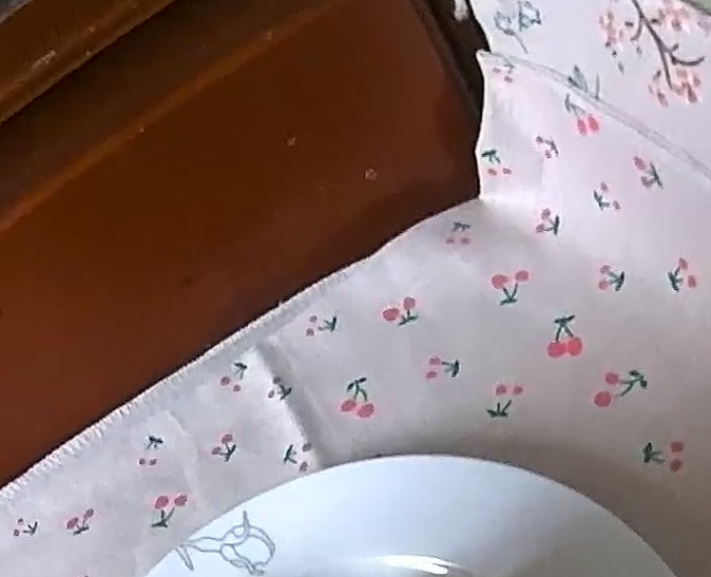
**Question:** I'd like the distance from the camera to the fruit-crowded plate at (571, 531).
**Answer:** Around 19.3 cm.

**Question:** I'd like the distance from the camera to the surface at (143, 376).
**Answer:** Around 32.8 cm.

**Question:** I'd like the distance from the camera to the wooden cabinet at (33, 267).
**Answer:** Around 28.4 cm.

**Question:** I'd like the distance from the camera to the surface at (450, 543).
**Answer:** Around 21.0 cm.

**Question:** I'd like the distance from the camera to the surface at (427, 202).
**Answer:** Around 33.5 cm.

